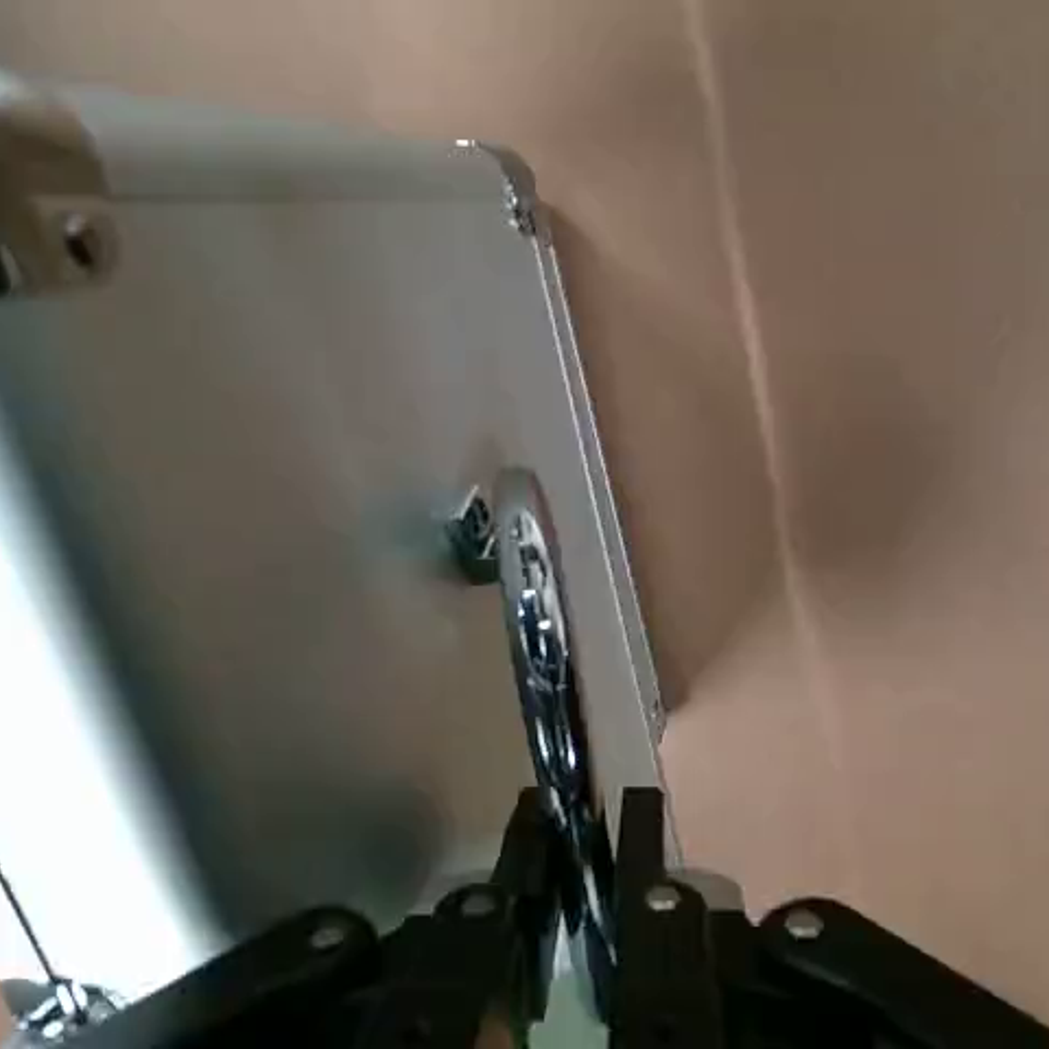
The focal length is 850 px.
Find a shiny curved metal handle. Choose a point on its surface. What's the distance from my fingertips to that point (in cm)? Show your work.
Where the fingertips would meet: pixel (596, 824), depth ≈ 15.6 cm
Shiny curved metal handle: pixel (532, 569), depth ≈ 13.8 cm
Forward = object depth − fingertip depth = 13.8 − 15.6 = -1.8 cm
Right of the fingertips ≈ -0.9 cm
Down from the fingertips ≈ -4.8 cm
Straight-line distance = √(forward² + right² + down²) = √((-1.8)² + (-0.9)² + (-4.8)²) = 5.2 cm
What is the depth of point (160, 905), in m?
0.108
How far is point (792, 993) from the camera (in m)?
0.099
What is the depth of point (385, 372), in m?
0.170
